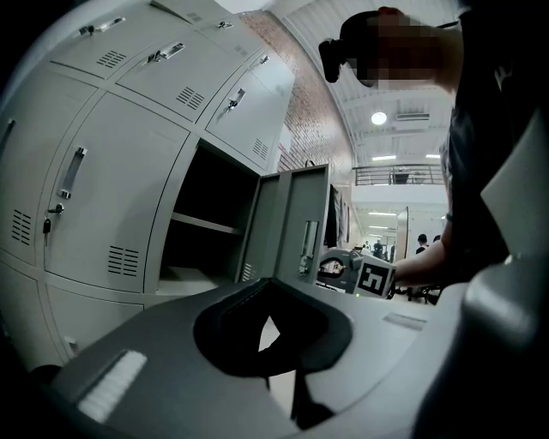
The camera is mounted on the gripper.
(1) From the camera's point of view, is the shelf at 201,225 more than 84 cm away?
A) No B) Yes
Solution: A) No
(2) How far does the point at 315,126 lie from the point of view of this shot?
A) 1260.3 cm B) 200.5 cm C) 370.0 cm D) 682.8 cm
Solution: B) 200.5 cm
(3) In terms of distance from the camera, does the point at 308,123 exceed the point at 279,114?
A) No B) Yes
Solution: B) Yes
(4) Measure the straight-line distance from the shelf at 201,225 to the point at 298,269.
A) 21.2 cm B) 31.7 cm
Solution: B) 31.7 cm
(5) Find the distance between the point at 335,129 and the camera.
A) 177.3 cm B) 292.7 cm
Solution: B) 292.7 cm
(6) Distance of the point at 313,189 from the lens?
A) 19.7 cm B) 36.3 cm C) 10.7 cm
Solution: B) 36.3 cm
